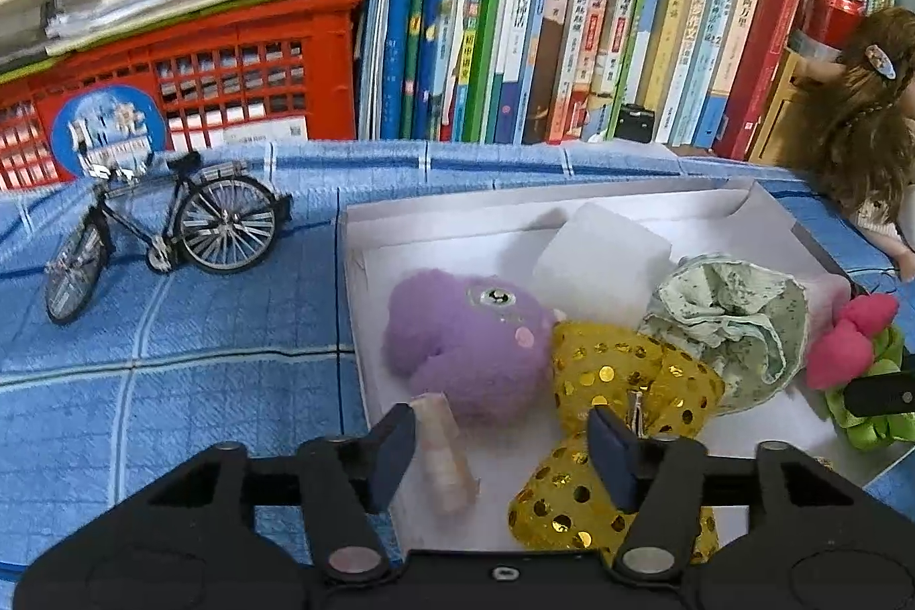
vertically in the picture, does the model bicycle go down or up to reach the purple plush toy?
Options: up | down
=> down
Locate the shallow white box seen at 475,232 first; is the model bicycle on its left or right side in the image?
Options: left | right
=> left
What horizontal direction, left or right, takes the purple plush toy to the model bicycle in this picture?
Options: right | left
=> left
